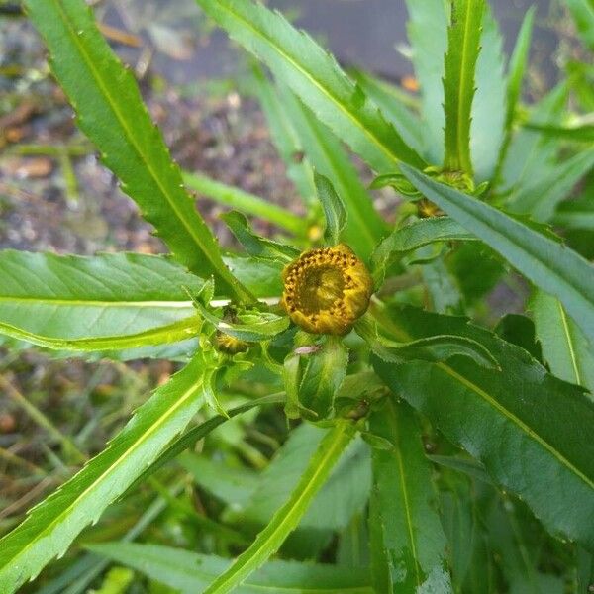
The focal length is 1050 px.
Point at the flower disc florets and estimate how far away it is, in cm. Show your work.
Location: (327, 290)
Edge pixels: (290, 317), (362, 262)
Apparent size = √((362 − 290)² + (317 − 262)²) = 91 px
Physical size ≈ 1.5 cm
Depth = focal length × physical size ÷ apparent size = 1050 × 1.5 ÷ 91 = 17.3 cm
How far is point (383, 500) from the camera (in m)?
0.190
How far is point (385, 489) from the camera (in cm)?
19.1
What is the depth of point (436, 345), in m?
0.169
